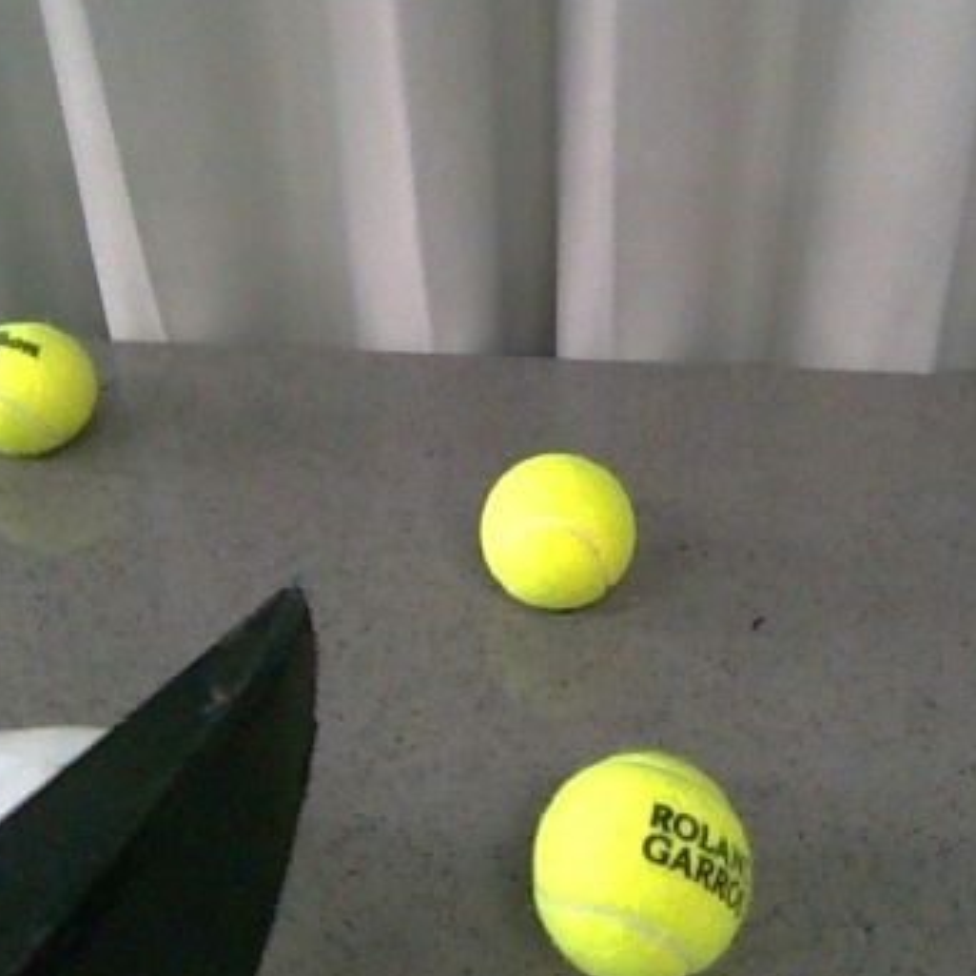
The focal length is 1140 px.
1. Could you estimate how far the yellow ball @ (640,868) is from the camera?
32.4 centimeters
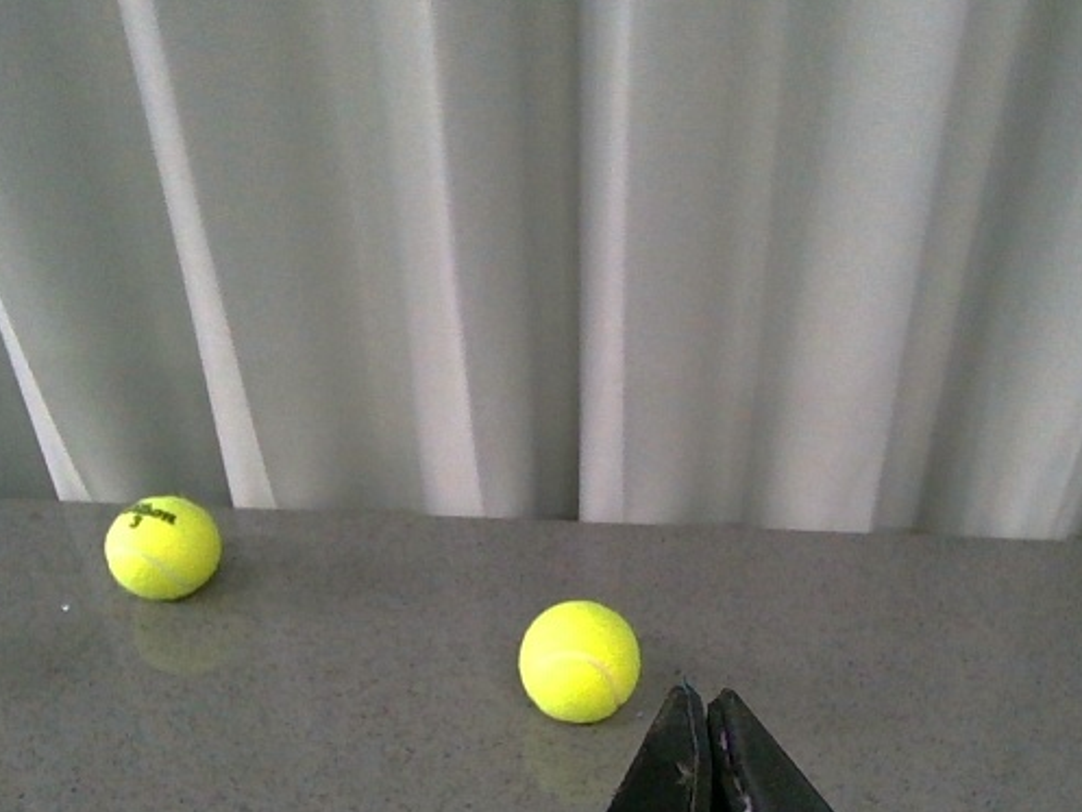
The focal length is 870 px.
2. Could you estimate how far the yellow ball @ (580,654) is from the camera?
46.1 centimeters
